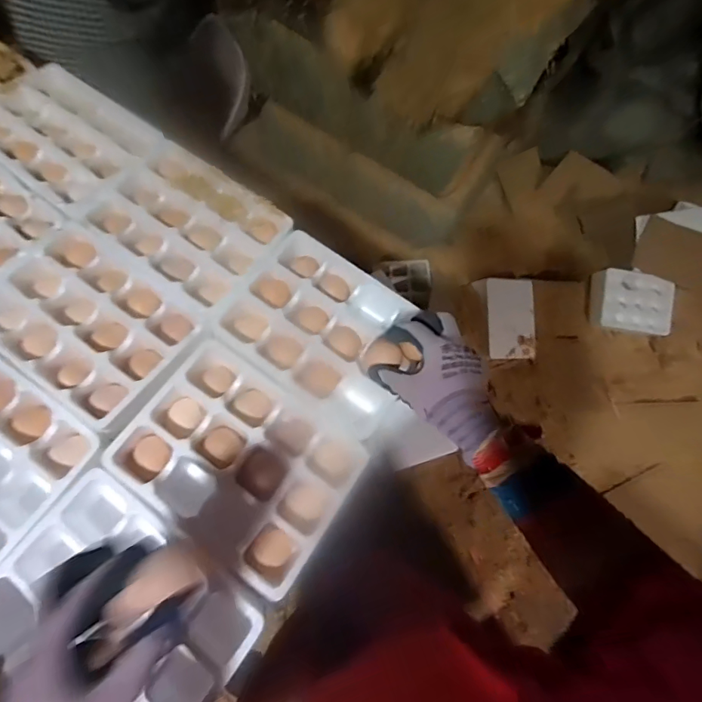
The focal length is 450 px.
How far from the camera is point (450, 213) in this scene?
1.347 meters

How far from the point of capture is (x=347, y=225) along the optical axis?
58.00 inches

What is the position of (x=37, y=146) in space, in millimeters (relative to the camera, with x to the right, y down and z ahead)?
(-457, -299, 610)

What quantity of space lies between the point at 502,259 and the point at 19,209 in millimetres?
1283

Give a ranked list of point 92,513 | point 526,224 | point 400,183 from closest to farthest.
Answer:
1. point 92,513
2. point 400,183
3. point 526,224

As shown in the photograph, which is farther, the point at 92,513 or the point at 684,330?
the point at 684,330

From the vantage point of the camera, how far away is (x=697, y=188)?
1647 millimetres

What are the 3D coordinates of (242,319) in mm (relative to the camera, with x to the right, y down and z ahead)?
(-141, -41, 568)

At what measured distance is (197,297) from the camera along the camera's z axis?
0.579 metres

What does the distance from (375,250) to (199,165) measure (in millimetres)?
924

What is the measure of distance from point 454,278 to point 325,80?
67.7 cm

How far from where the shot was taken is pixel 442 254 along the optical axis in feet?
4.645

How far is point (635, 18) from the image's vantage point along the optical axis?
1.423 m

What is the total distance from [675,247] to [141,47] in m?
1.685

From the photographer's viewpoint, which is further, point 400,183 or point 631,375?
point 631,375

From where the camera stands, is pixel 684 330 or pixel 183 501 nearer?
pixel 183 501

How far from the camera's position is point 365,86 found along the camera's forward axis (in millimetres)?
936

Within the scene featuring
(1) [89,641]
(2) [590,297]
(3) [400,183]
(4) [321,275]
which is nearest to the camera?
(1) [89,641]

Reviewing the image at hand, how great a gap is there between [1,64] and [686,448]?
78.41 inches

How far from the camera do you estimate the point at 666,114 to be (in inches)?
60.15

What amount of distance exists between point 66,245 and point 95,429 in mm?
264

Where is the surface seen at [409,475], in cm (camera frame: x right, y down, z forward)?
(16.1, 35.5, 130.9)

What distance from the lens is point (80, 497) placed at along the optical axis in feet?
1.584
